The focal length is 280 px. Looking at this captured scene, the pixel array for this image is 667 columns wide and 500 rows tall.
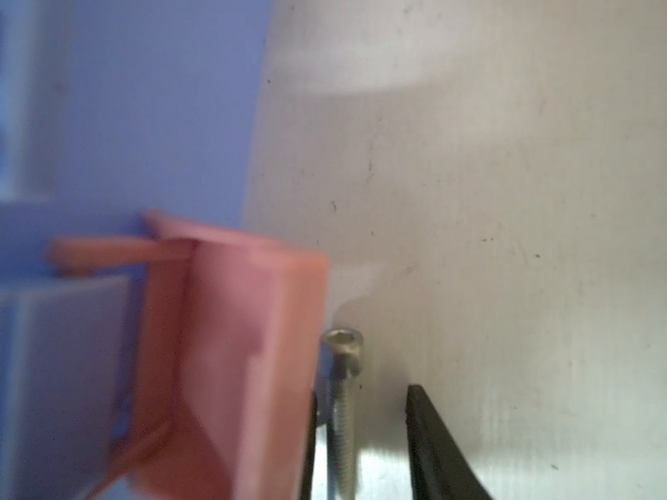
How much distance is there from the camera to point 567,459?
8.7 centimetres

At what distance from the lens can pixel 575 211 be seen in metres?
0.08

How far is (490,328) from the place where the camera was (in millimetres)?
90

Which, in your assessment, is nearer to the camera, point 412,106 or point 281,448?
point 281,448

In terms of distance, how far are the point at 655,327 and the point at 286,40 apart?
150mm

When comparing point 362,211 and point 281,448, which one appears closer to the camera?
point 281,448

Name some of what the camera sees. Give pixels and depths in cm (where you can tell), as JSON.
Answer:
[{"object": "bolt", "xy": [344, 411], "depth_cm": 10.0}, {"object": "pinkish latch", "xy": [233, 346]}]

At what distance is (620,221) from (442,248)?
0.06 meters

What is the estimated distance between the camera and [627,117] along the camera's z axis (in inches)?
3.05

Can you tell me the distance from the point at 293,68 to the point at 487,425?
132 millimetres

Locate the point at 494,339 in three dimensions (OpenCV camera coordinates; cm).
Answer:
(5.5, 2.8, 9.0)

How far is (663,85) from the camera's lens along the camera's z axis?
0.246ft

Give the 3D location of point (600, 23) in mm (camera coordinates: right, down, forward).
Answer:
(83, -66, 77)

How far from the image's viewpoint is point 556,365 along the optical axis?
87 millimetres

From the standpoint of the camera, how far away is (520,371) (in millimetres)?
89

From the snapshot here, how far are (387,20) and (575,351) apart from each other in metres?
0.12

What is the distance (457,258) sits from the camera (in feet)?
0.30
